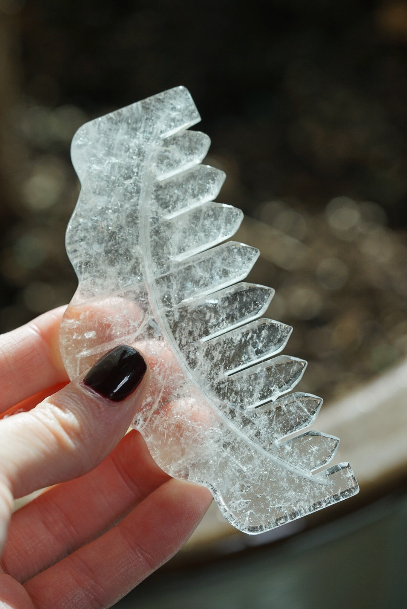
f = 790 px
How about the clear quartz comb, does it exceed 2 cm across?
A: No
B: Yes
B: Yes
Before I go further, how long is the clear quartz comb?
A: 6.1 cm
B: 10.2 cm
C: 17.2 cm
B: 10.2 cm
